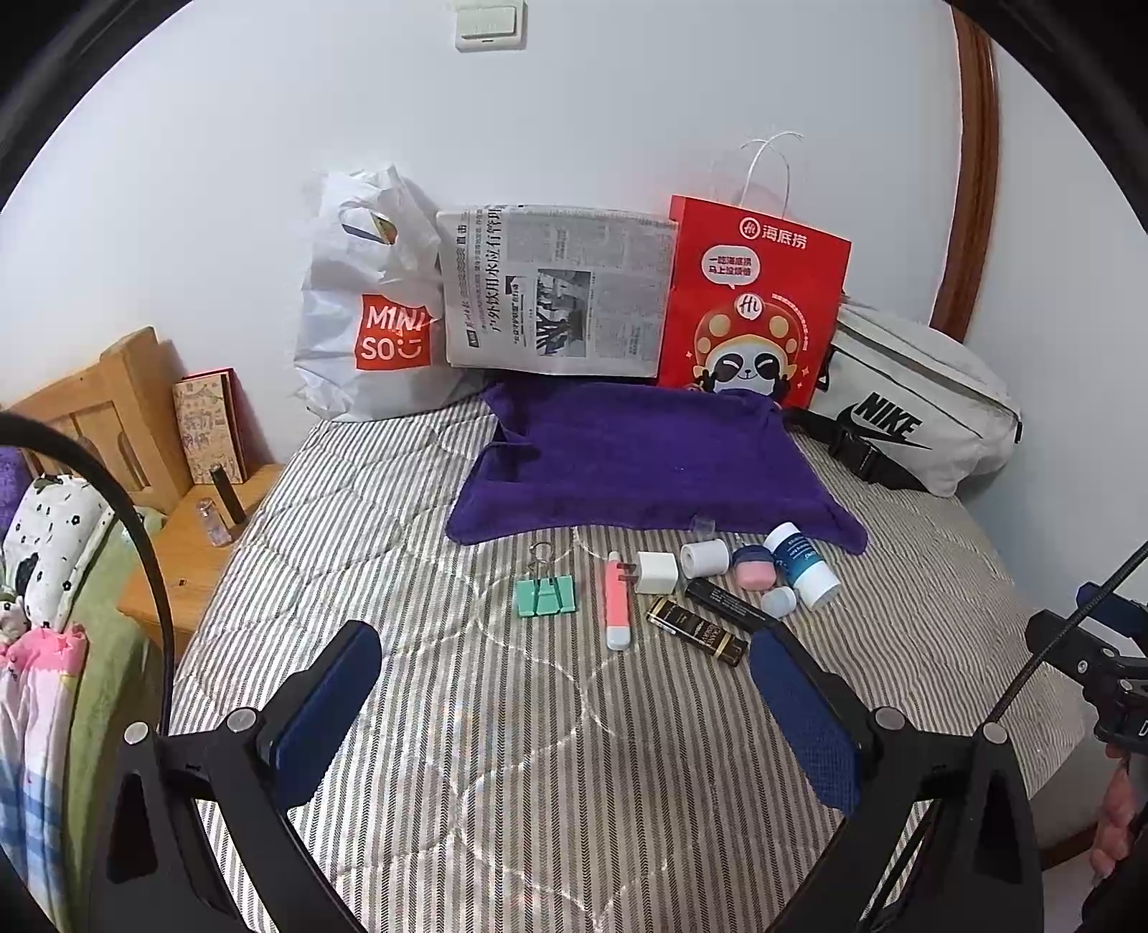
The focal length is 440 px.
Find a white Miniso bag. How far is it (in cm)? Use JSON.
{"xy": [372, 341], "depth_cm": 42.2}
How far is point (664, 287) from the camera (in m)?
0.464
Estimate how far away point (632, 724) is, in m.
0.248
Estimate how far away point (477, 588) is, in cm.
32.8
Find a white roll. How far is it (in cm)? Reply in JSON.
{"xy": [703, 558], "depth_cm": 33.2}
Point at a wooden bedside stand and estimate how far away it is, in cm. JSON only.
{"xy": [193, 562], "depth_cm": 51.2}
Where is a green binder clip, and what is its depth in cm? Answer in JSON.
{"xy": [547, 594], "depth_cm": 31.4}
